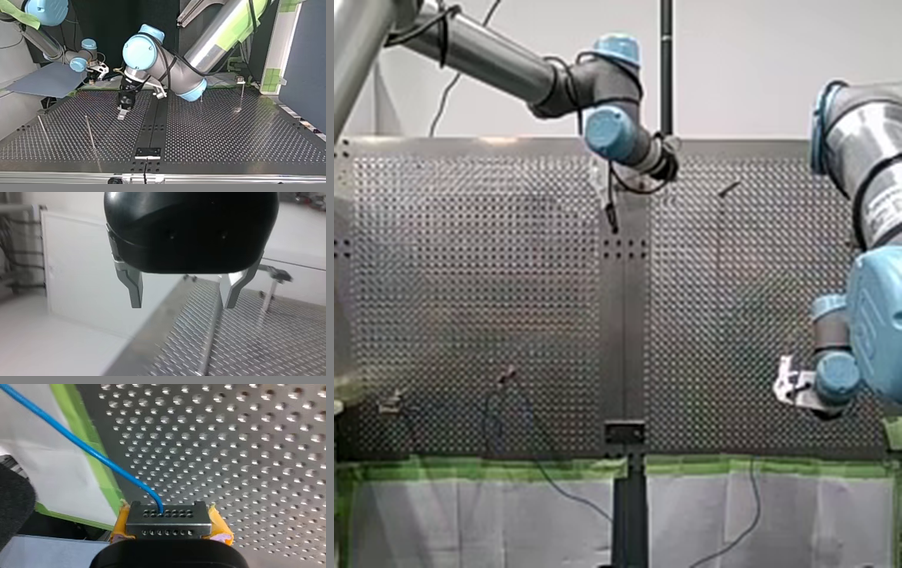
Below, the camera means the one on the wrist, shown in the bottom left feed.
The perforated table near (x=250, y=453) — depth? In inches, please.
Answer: 9.3 inches
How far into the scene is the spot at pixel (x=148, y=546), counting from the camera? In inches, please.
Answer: 3.2 inches
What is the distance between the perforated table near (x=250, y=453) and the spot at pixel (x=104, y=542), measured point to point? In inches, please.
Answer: 14.7 inches
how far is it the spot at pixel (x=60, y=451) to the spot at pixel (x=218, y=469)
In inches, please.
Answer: 10.2 inches
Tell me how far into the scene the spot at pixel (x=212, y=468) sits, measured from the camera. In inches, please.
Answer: 10.6 inches
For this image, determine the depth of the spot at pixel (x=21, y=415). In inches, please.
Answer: 14.1 inches
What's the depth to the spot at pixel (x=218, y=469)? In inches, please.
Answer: 10.5 inches
